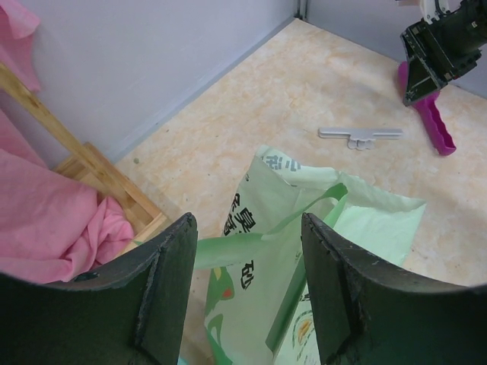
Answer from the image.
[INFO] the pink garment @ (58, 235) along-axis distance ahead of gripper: 12.6 centimetres
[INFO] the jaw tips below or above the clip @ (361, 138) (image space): below
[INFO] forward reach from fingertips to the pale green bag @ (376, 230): 4.2 centimetres
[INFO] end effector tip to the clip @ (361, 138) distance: 44.5 centimetres
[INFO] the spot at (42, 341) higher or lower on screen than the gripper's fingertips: lower
